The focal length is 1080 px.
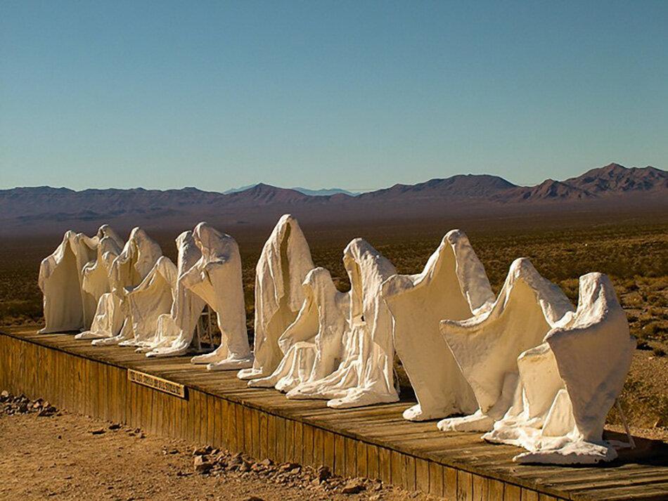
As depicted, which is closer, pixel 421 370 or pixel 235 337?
pixel 421 370

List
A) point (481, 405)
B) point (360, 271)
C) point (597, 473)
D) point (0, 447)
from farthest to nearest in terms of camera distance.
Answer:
point (0, 447) > point (360, 271) > point (481, 405) > point (597, 473)

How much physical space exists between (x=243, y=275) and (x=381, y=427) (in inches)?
1260

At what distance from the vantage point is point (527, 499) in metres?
7.23

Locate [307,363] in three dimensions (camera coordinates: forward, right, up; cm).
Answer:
(1135, -28, -119)

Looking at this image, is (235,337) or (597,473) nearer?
(597,473)

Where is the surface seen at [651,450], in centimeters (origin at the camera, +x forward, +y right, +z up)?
(819, 241, -152)

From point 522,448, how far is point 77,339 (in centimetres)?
921

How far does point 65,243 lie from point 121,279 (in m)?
1.97

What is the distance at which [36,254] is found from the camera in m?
73.8

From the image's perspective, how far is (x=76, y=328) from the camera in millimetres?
17203

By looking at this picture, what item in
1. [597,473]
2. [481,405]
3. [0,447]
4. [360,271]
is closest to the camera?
[597,473]

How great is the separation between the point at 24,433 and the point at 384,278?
18.8 ft

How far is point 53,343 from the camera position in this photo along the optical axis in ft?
51.1

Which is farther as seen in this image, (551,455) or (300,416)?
(300,416)

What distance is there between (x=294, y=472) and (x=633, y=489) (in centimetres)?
352

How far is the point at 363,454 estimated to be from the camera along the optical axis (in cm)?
893

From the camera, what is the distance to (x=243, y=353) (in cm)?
1282

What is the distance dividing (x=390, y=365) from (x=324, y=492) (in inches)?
72.0

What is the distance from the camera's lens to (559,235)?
214ft

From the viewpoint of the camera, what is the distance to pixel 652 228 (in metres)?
67.0

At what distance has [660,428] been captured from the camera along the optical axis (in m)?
10.2

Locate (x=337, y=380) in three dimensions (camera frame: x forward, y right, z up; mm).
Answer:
(10945, 39, -1320)
